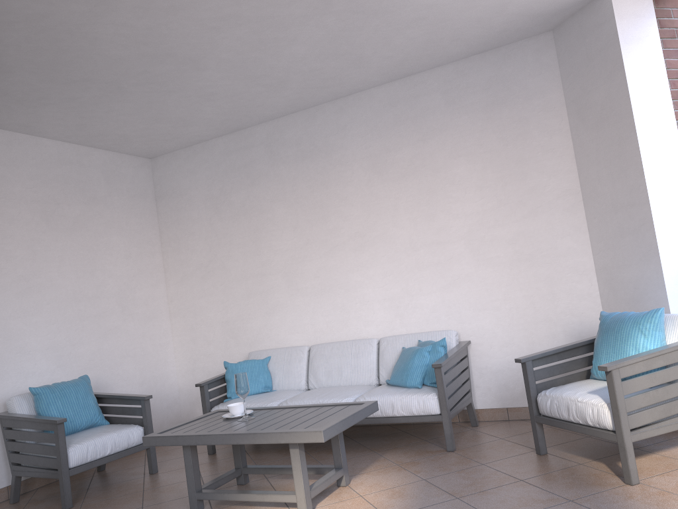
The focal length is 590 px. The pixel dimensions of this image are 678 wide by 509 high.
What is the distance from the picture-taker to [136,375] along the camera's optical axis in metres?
5.66

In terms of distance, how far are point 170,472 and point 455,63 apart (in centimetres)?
393

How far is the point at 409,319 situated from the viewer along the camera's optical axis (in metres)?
4.96

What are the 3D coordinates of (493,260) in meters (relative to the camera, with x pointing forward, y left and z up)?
(4.64, -1.22, -0.05)

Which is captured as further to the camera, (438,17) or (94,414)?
(94,414)

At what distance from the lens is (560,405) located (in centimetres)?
338

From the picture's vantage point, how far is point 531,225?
4.51 meters

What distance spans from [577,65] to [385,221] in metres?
1.90

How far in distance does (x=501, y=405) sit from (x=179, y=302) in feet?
11.1

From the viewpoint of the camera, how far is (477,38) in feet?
14.4

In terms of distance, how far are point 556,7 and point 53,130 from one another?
411 cm

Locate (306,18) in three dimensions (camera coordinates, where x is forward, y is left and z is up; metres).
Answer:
(3.71, 0.21, 1.49)

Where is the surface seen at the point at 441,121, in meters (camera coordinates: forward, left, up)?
(4.84, -0.84, 1.09)

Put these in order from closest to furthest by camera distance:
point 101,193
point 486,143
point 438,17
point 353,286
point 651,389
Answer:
point 651,389, point 438,17, point 486,143, point 353,286, point 101,193

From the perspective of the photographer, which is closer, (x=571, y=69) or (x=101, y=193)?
(x=571, y=69)

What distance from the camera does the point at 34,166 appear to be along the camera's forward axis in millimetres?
5041

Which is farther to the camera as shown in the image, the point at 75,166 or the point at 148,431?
the point at 75,166

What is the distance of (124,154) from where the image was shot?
599 cm

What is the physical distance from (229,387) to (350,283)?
1384 millimetres

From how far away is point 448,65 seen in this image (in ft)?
15.8

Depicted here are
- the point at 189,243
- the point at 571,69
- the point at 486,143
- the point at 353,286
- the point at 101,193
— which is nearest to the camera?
the point at 571,69

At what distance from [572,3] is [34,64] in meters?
3.62

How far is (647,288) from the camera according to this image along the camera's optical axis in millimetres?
3879
